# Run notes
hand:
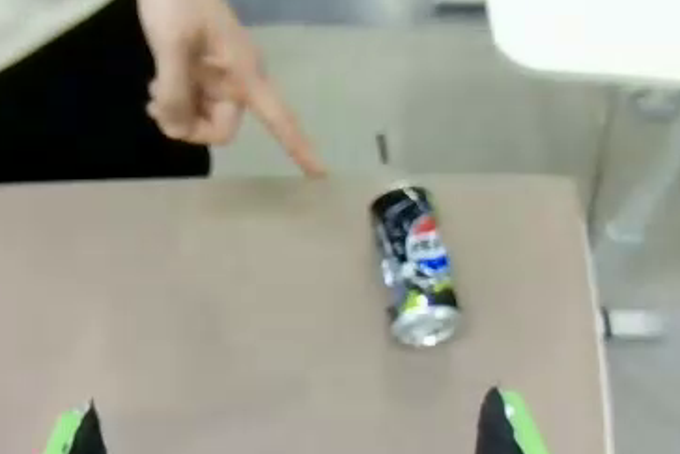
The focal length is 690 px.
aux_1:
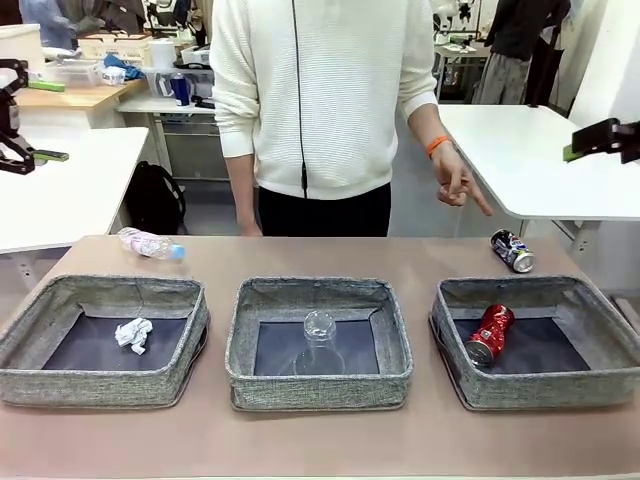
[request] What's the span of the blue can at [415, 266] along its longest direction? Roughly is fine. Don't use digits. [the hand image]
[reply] twelve centimetres
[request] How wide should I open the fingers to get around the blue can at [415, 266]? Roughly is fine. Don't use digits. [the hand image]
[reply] five centimetres
